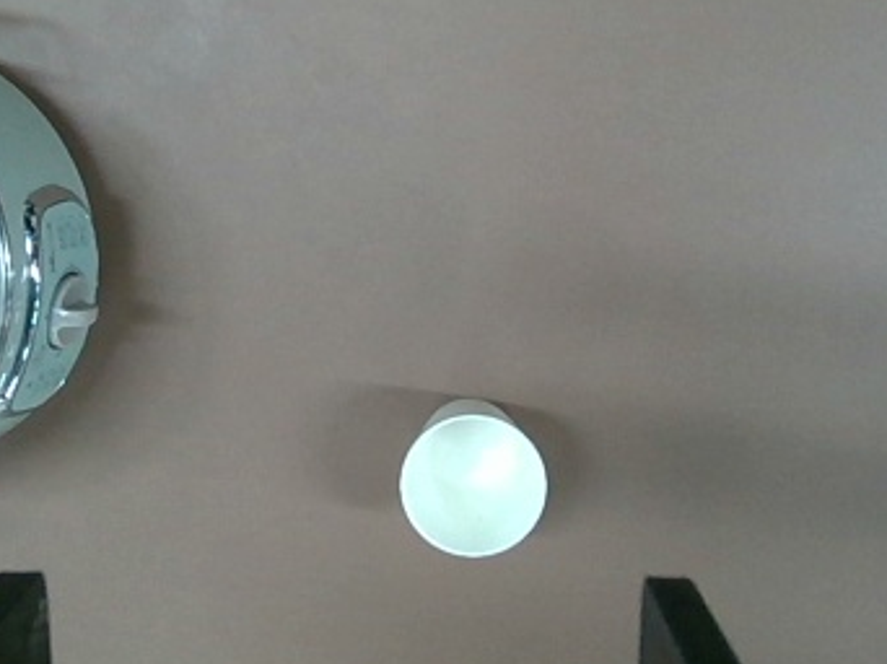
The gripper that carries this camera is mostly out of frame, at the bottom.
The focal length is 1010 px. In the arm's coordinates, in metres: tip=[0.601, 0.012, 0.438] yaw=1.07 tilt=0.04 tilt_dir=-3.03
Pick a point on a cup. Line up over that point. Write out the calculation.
Cup: pixel (470, 475)
Where the gripper would land: (411, 316)
Error right in the image ≈ 0.031 m
Error up in the image ≈ -0.075 m
Image right, in the arm's axes = (cos(yaw), sin(yaw)) = (cos(1.07), sin(1.07)) = (0.480, 0.877)
Image up, in the arm's axes = (-sin(yaw), cos(yaw)) = (-0.877, 0.480)
Move = error right * image right + error up * image up = 0.031 * (0.480, 0.877) + (-0.075) * (-0.877, 0.480) = (0.081, -0.009) m
New position = tip + move = (0.601, 0.012) + (0.081, -0.009) = (0.682, 0.003) m
Length of the move = sqrt(0.081^2 + (-0.009)^2) = 0.081 m
Already lined up (within 0.02 m)? 0.081 >= 0.02, so no
